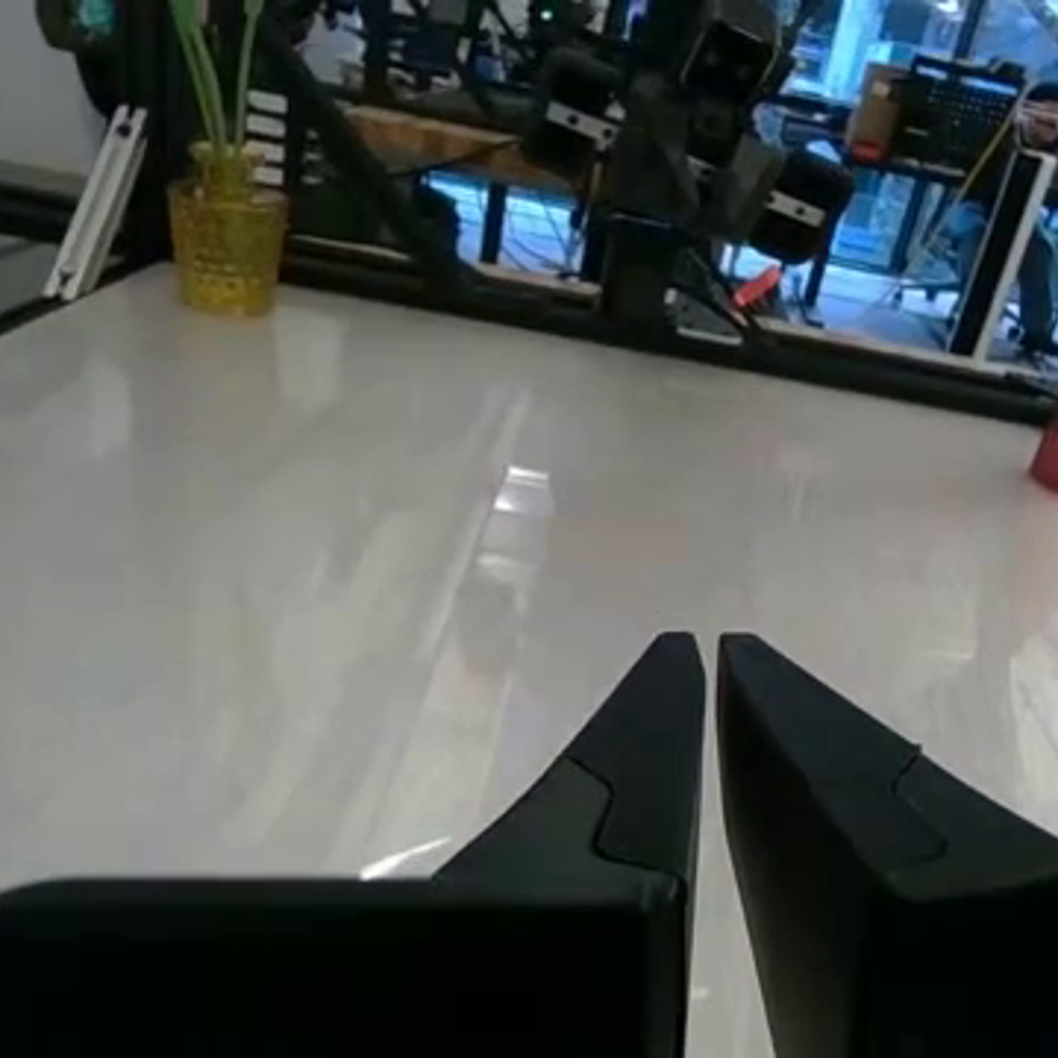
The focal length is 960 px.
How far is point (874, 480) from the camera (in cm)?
59.6
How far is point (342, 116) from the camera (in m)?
0.670
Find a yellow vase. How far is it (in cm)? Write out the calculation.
Location: (224, 210)
Endpoints: (218, 313), (233, 149)
Apparent size = √((233 − 218)² + (313 − 149)²) = 165 px
Real size ≈ 10.5 cm
Depth = focal length × real size ÷ apparent size = 960 × 10.5 ÷ 165 = 61.1 cm
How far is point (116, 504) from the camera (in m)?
0.409
